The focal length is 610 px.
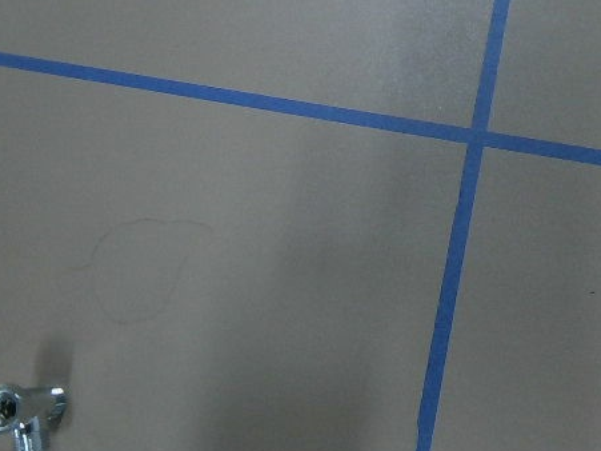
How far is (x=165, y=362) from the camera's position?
0.386 metres

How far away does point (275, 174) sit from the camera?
40.4 centimetres

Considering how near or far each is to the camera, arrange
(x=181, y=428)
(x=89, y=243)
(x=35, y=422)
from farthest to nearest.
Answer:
(x=89, y=243)
(x=181, y=428)
(x=35, y=422)

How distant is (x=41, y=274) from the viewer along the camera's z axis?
40.9 cm

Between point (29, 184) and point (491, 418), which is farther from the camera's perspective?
point (29, 184)

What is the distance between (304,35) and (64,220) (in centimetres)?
20.6

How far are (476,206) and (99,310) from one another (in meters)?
0.249

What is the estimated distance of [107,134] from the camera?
16.70 inches

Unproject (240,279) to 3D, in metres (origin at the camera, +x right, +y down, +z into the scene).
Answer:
(-0.038, 0.034, 0.392)

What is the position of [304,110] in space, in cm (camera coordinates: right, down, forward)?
(0.3, -7.7, 41.1)

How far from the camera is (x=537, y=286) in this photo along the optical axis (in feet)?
1.208

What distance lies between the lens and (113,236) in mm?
408

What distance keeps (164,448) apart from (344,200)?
0.189 m

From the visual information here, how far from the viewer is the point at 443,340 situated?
36.9 cm

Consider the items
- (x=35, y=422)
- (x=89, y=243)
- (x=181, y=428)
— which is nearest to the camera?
(x=35, y=422)

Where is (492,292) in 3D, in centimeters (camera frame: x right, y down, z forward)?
(11.6, 4.1, 37.1)

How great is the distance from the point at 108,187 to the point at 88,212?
21 millimetres

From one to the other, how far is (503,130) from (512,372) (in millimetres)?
151

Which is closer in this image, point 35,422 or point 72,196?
point 35,422

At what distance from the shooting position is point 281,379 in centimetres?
37.5

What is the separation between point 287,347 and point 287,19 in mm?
223

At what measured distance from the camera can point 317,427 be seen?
367 mm

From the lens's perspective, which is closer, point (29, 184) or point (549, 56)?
point (549, 56)
